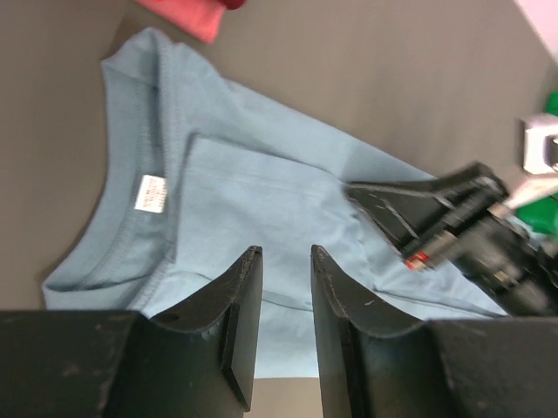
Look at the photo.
(1) Camera-to-surface at (217, 101) range? (in centimeters)
Solution: 24.3 cm
(2) I'm trying to figure out how much farther back the surface at (447, 177) is than the surface at (229, 137). Any idea? (in centimeters)
Solution: 4.9 cm
(3) Estimate depth: the surface at (394, 341). (in centimeters)
Solution: 4.1 cm
(4) Give the range difference of the surface at (417, 286) relative to the surface at (117, 286). (in centimeters)
Solution: 18.5 cm
(5) Give me the range from the camera to the surface at (432, 210). (in centimeters)
Solution: 29.2 cm
